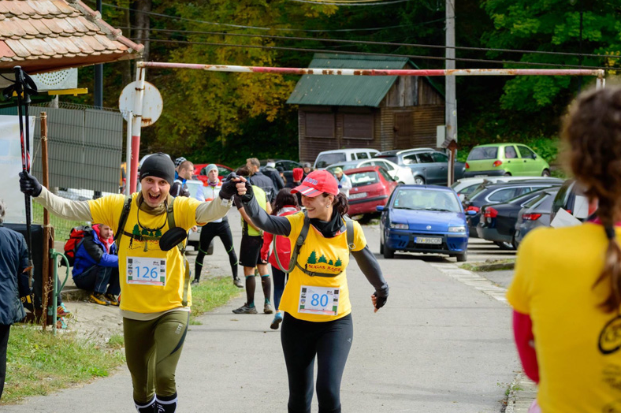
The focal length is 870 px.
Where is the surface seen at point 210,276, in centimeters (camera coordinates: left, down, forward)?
(187, 130, 1619)

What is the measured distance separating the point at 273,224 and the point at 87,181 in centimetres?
687

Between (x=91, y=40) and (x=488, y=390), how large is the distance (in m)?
5.95

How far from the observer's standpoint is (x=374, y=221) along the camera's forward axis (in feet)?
96.4

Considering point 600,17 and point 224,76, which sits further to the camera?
point 224,76

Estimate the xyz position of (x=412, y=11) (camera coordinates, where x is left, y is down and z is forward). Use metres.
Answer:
(-5.63, -10.76, 48.02)

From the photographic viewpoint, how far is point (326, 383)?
5238mm

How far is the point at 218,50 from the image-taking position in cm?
4376

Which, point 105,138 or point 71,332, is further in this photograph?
point 105,138

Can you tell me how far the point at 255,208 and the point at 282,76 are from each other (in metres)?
44.5

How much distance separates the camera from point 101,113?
11.3m

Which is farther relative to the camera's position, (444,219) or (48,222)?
(444,219)

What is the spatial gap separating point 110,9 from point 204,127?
1068cm

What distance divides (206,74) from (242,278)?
31065 mm

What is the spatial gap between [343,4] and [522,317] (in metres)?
40.5

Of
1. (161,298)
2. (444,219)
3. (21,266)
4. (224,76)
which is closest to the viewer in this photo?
(161,298)

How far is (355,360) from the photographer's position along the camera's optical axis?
912 cm

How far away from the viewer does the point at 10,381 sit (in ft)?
24.8

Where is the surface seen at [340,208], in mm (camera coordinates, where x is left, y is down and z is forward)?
(-202, 13, 5785)

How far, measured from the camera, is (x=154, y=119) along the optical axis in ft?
45.4

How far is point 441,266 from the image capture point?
18.4 m

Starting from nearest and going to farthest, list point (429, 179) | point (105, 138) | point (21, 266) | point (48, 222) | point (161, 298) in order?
point (161, 298), point (21, 266), point (48, 222), point (105, 138), point (429, 179)

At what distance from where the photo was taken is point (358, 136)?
48.8 m
